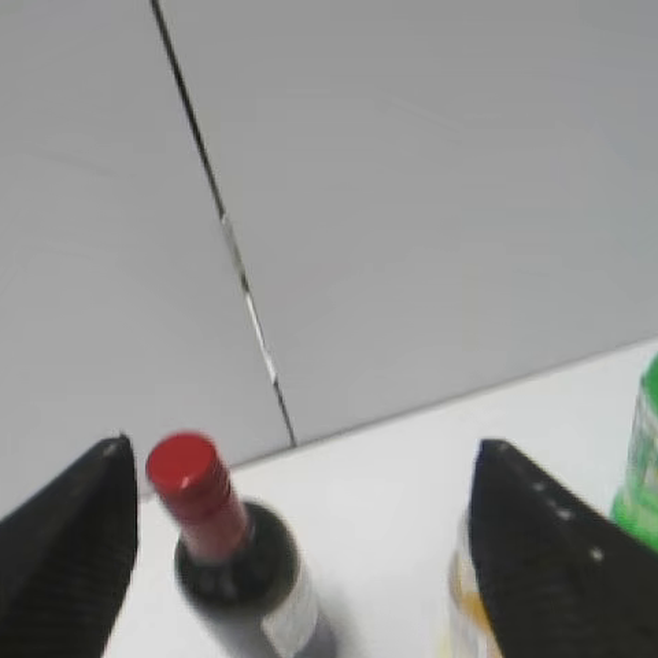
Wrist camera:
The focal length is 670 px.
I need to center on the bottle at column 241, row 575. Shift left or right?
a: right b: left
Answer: b
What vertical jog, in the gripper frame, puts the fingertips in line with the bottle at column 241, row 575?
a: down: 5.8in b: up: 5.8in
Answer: a
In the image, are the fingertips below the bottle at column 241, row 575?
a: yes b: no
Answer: b
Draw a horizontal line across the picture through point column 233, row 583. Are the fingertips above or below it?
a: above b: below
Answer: a
